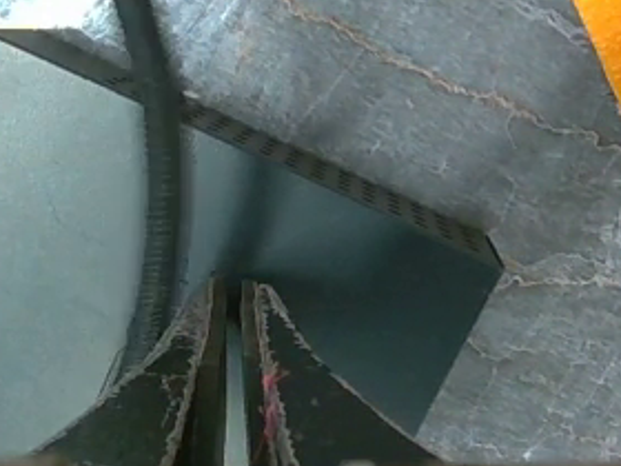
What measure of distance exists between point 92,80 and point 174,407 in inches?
2.88

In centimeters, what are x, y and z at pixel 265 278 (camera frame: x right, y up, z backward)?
(-0.8, -0.8, -15.2)

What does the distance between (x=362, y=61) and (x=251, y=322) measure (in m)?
0.06

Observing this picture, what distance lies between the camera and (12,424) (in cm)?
16.3

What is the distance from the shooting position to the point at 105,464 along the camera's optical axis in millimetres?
76

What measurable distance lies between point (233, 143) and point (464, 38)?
0.05m

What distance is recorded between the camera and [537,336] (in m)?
0.18

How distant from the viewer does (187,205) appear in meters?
0.15

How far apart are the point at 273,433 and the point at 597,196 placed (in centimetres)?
10.5

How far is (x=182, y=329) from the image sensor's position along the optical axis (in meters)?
0.12

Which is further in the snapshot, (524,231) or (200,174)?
(524,231)

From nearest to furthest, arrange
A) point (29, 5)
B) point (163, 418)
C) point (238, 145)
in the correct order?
1. point (163, 418)
2. point (238, 145)
3. point (29, 5)

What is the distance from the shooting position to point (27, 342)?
159 millimetres

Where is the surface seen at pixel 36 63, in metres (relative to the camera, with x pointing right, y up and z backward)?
(-0.047, 0.029, -0.146)

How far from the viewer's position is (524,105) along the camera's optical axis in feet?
0.55

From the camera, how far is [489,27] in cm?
16.4

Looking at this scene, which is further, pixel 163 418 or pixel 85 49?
pixel 85 49

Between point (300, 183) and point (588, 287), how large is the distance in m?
0.07

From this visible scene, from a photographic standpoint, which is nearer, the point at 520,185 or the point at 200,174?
the point at 200,174

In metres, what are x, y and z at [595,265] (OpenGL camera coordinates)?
(0.055, -0.006, -0.174)

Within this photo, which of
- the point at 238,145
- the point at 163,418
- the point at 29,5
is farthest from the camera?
the point at 29,5

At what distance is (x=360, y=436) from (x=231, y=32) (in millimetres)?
103

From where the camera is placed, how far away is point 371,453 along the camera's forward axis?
0.08 m
